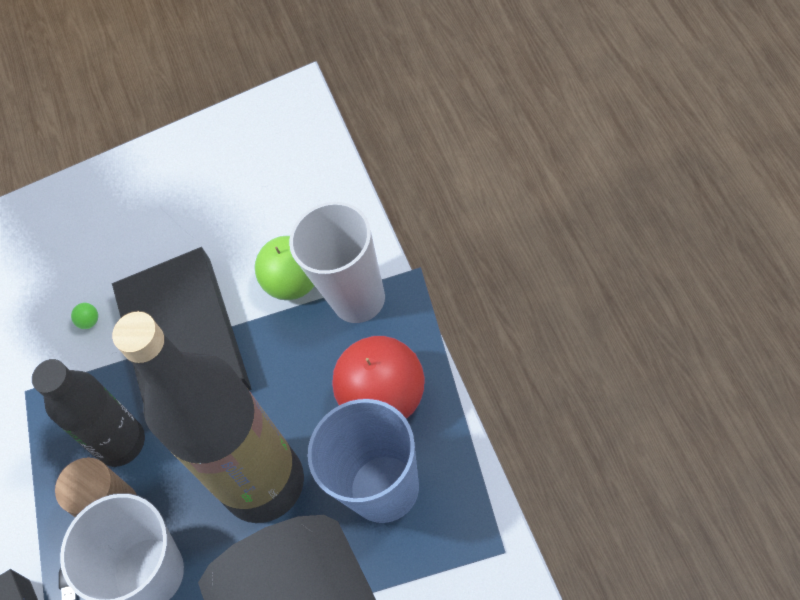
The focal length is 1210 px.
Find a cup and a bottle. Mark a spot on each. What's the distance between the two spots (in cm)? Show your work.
Cup: pixel (121, 552), depth ≈ 105.2 cm
Bottle: pixel (212, 423), depth ≈ 88.2 cm
Offset across the image ≈ 16.7 cm
Depth offset = 105.2 - 88.2 = 17.0 cm
Distance = √(offset across the image² + depth offset²) = √(16.7² + 17.0²) = 23.8 cm
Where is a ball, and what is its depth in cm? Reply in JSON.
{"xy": [84, 315], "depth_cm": 115.9}
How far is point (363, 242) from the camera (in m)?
1.085
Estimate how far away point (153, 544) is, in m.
1.055
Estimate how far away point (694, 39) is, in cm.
215.1
